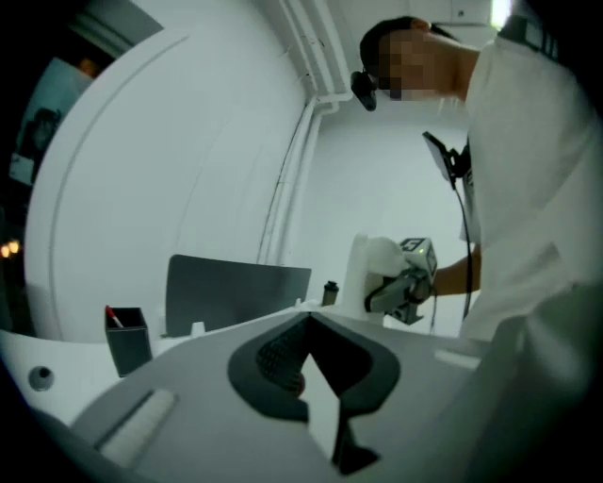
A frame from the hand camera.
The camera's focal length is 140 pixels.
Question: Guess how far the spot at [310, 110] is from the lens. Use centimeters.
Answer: about 102.7 cm

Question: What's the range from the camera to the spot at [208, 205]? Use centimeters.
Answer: about 54.5 cm

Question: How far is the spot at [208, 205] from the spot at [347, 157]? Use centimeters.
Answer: about 126.9 cm

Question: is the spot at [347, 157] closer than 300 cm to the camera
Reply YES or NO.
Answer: YES

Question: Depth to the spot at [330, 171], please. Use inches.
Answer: about 49.5 in

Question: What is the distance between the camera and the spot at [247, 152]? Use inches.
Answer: about 26.3 in

